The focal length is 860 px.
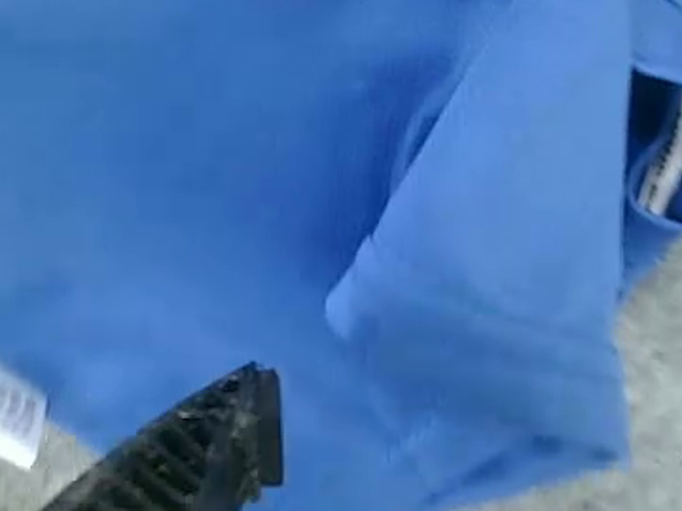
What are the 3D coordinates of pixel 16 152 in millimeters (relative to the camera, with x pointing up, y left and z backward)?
(21, 67, -177)

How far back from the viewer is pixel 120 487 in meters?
0.10

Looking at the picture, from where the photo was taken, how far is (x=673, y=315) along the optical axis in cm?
19.1

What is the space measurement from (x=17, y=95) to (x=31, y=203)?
0.02 metres

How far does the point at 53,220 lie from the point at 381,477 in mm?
96

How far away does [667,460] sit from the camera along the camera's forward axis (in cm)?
20.5

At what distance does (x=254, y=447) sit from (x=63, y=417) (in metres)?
0.10

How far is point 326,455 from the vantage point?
0.20 m

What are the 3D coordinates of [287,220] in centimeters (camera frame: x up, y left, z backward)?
(0.7, 1.2, -18.3)

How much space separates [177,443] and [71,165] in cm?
8.7

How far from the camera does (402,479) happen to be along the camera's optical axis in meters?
0.20

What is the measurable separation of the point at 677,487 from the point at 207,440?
140mm

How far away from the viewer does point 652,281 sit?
0.618 feet

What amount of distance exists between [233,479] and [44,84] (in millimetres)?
97

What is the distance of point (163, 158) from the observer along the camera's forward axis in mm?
178

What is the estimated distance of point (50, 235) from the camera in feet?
0.60

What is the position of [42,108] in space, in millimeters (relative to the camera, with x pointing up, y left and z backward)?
(29, 60, -174)

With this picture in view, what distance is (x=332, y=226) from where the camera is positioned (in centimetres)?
18.3
